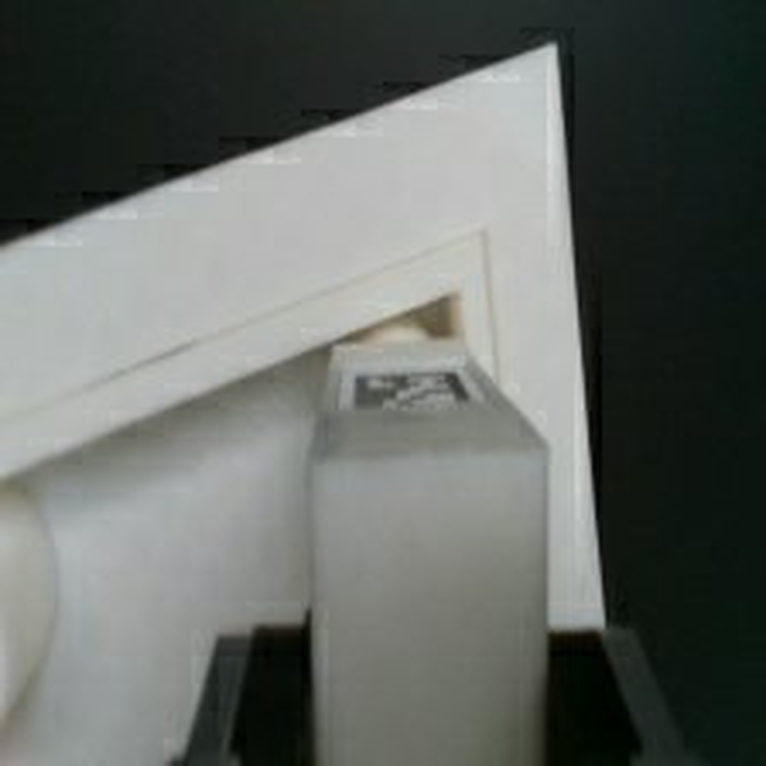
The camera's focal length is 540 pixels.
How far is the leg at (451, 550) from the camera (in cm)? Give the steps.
Physical span: about 3.0 cm
Opposite edges: (316, 550), (545, 550)
Span in the image = 545 - 316 = 229 px
Depth = focal length * physical span / span in the image = 540 * 3.0 / 229 = 7.1 cm
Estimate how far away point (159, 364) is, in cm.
12.5
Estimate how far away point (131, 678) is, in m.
0.16
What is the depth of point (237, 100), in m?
0.15
